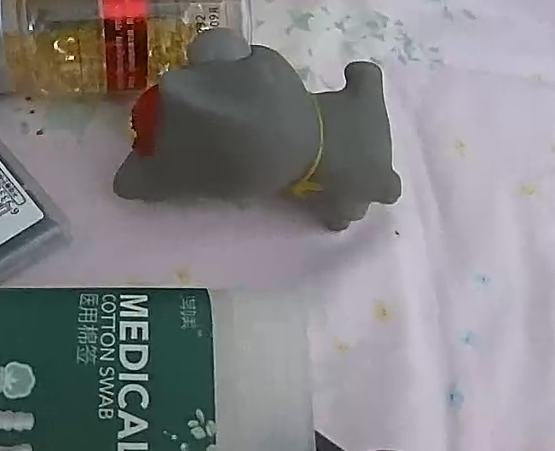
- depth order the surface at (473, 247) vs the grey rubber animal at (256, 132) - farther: The surface at (473, 247)
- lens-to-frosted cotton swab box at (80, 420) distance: 4.0 inches
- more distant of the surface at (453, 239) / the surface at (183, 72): The surface at (453, 239)
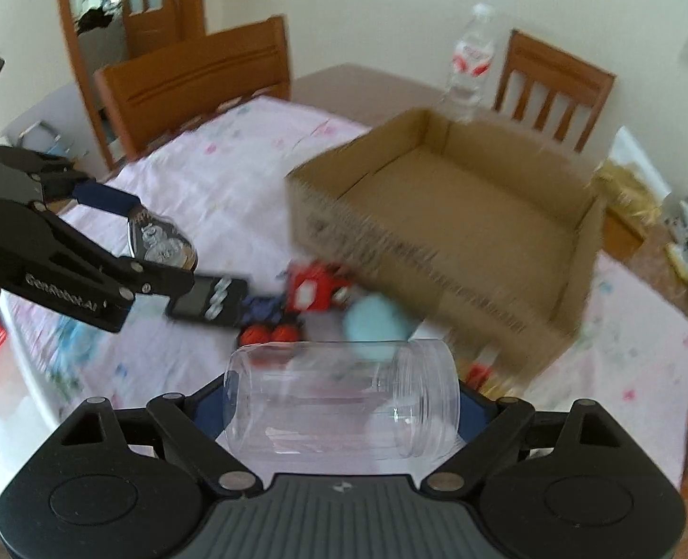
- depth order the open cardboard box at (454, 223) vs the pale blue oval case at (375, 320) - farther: The open cardboard box
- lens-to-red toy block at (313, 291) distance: 9.9 inches
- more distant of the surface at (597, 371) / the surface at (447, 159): The surface at (447, 159)
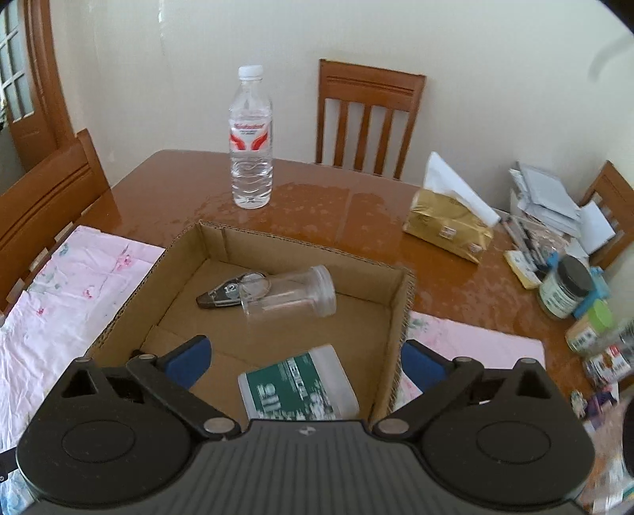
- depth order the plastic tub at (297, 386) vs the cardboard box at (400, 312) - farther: The cardboard box
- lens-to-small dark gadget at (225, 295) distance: 12.4 inches
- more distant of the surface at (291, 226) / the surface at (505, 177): The surface at (505, 177)
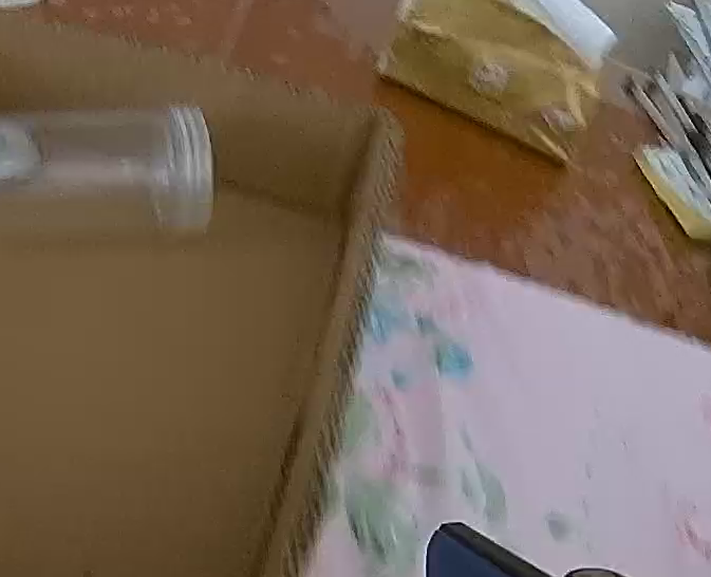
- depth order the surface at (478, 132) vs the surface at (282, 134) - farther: The surface at (478, 132)
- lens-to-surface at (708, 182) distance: 19.8 inches
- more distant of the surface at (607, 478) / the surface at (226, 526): The surface at (607, 478)
